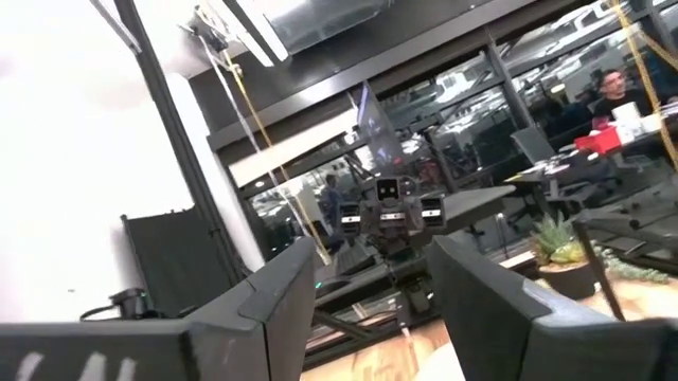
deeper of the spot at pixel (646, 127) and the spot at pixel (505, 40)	spot at pixel (505, 40)
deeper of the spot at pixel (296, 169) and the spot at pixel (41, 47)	spot at pixel (296, 169)
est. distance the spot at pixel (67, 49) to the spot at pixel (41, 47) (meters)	0.16
